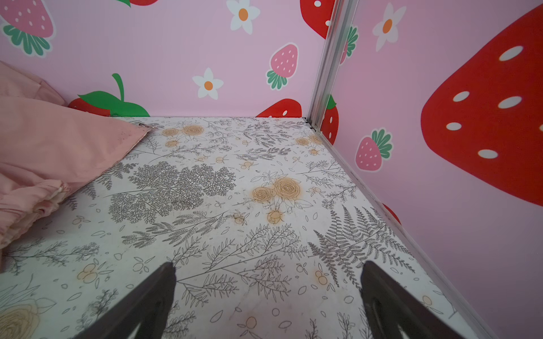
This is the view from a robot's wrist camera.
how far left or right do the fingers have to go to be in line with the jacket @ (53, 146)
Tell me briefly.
29.2 centimeters left, more or less.

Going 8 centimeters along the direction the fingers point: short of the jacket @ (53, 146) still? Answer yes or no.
yes

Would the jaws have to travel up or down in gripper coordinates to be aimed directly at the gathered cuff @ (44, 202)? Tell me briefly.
You'd move down.

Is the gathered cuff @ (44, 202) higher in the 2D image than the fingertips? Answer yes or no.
Yes.

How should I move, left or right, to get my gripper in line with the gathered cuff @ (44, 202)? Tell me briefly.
I'd say left.

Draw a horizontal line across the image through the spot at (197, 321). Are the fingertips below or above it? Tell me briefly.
In the image, the fingertips are above the spot at (197, 321).

